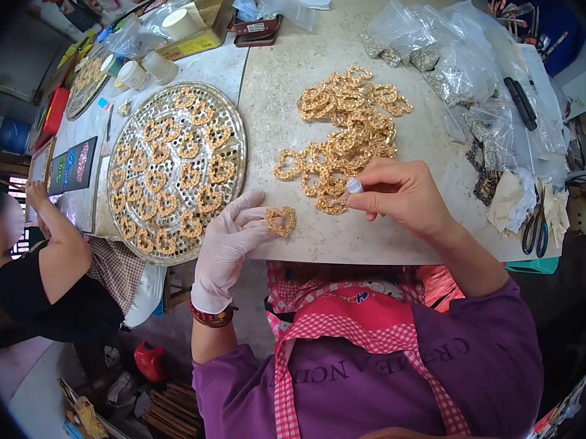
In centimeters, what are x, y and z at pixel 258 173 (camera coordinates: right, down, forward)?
(-5.5, -7.3, 35.0)

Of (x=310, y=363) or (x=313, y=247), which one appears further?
(x=313, y=247)

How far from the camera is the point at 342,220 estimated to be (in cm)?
32.9

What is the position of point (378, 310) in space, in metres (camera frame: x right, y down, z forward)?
(0.117, 0.126, 0.277)

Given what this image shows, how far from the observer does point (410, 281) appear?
0.45 metres

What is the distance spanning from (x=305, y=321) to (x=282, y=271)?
238mm

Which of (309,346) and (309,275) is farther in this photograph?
(309,275)

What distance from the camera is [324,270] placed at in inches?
17.75

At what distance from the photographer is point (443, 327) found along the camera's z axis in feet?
0.69

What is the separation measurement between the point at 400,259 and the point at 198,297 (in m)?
0.30

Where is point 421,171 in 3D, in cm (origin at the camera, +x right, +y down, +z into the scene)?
(13.1, -5.0, 20.1)

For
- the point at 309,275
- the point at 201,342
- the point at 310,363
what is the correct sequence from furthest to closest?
1. the point at 309,275
2. the point at 201,342
3. the point at 310,363

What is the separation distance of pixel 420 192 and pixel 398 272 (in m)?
0.32

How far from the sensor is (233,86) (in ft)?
1.18

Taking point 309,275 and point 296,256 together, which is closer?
point 296,256

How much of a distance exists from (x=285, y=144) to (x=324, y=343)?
29.6 centimetres

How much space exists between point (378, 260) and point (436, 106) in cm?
29.5

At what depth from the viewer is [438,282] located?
0.57 m

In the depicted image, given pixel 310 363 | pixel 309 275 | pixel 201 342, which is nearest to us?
pixel 310 363

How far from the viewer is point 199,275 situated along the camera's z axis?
0.27 meters

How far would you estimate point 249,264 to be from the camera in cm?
117.9

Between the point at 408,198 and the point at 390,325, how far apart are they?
0.16 metres

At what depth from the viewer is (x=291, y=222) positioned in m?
0.33
